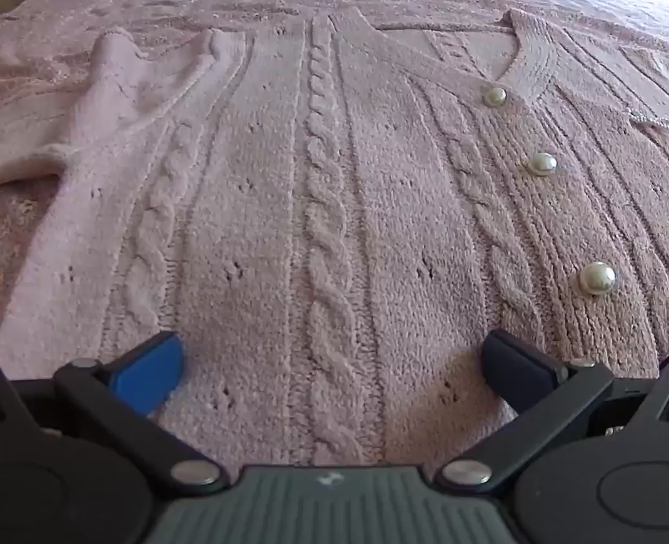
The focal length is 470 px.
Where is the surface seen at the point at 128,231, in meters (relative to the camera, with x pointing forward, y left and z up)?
(0.180, 0.086, 0.015)

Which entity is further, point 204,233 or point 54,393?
point 204,233

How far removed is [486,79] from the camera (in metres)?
0.26

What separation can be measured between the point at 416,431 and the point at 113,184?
0.17 m

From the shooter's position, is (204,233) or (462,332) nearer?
(462,332)

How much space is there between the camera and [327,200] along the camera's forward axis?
0.19m

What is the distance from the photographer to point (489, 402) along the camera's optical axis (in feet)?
0.42

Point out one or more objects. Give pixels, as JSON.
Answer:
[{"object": "pink cable-knit cardigan", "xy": [324, 190]}]

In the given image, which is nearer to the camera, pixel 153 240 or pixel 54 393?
pixel 54 393

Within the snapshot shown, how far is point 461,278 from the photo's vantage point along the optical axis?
0.530ft

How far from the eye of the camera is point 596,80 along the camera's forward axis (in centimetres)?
27.4

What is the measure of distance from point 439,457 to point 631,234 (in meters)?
0.13

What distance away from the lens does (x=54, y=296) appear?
156 millimetres

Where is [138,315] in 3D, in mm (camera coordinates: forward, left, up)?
(152, 68, -16)

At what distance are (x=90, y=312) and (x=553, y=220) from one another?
18.4 cm

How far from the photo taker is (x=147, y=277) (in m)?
0.16

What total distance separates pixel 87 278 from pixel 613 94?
328mm

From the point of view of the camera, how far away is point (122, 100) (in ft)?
0.85
